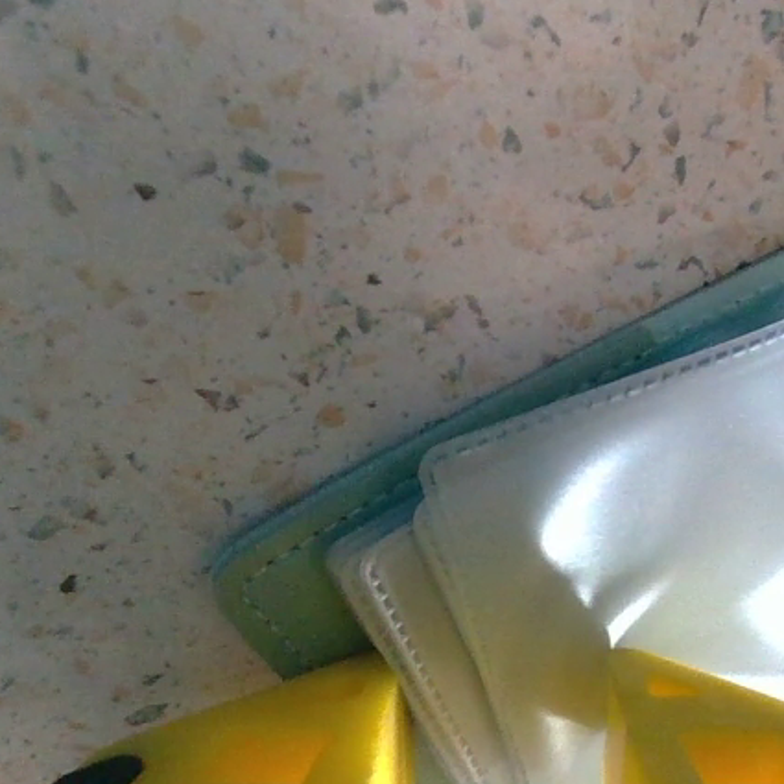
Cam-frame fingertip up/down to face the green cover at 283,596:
up
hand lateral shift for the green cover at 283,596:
1.0 inches to the left
